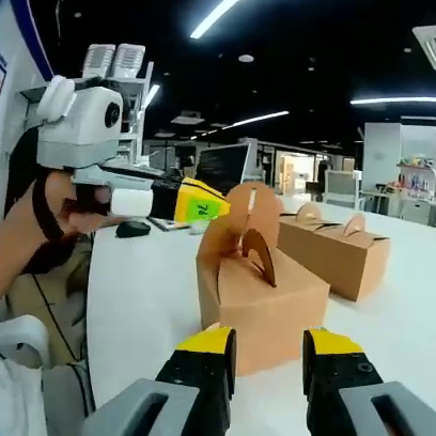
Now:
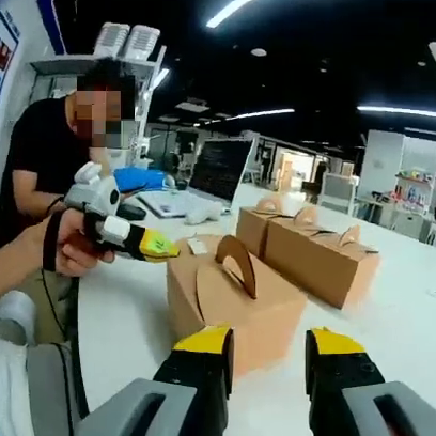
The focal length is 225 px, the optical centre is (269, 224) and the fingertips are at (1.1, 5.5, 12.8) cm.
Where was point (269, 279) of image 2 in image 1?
[288, 267]
